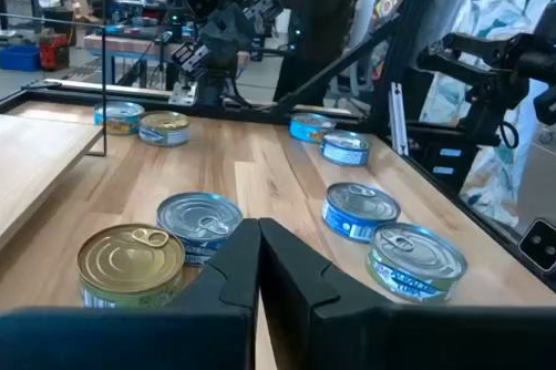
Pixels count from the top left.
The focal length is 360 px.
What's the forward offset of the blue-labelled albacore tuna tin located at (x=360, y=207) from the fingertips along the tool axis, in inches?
10.9 inches.

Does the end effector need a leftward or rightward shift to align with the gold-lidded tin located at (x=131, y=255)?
Left.

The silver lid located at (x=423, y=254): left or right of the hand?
Right.

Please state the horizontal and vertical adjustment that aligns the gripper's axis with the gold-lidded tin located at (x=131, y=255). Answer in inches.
Left 3.6 inches and down 4.3 inches.

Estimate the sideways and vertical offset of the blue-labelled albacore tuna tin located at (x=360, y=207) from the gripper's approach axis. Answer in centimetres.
Right 14.1 centimetres and down 12.1 centimetres.

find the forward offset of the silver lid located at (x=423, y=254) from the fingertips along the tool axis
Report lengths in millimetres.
198 millimetres.

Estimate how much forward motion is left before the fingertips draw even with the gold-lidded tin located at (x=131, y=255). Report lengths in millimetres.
160 millimetres.

